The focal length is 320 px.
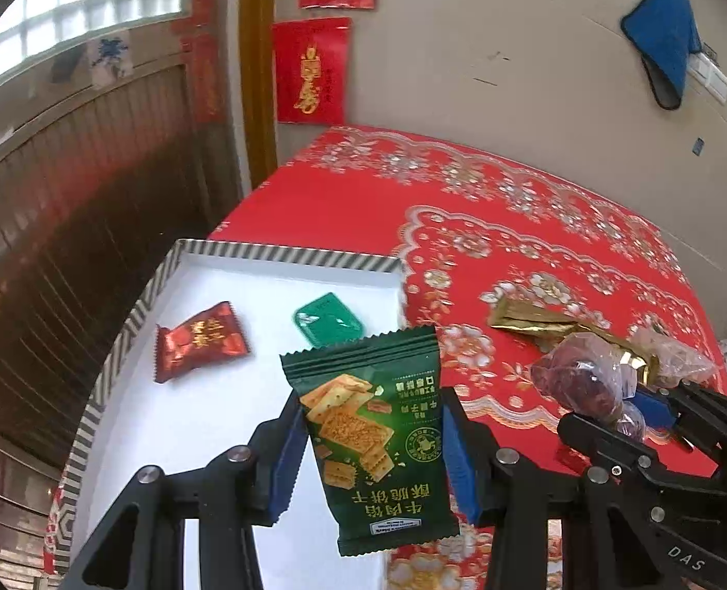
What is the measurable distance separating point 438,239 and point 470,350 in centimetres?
15.2

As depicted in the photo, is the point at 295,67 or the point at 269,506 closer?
the point at 269,506

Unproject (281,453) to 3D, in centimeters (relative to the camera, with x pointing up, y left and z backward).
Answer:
(-4.3, 2.3, -7.7)

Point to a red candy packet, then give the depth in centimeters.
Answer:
[197, 339], 22.1 centimeters

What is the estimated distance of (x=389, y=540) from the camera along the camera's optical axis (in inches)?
4.00

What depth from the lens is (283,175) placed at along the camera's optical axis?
1.463 ft

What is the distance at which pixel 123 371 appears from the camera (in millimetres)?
200

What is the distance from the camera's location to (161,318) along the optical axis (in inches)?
9.91

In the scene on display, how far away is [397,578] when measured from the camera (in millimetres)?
138

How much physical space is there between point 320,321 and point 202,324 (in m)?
0.10

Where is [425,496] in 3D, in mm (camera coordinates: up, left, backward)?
(-76, -23, -101)

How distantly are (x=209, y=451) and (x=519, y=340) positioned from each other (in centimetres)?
27.9

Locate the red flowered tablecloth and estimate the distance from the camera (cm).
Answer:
(479,223), 39.5 cm

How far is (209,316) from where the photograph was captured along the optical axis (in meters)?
0.24

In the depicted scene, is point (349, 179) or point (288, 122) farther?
point (288, 122)

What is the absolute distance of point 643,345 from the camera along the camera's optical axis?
0.21m

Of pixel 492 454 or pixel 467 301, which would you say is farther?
pixel 467 301

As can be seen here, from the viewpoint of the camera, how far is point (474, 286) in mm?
313

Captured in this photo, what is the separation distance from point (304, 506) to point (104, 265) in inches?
18.00

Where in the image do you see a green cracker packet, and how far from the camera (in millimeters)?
[369, 440], 100 millimeters

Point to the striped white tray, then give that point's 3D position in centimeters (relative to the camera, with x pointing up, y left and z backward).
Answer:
(294, 257), at (3.4, 6.2, -27.8)
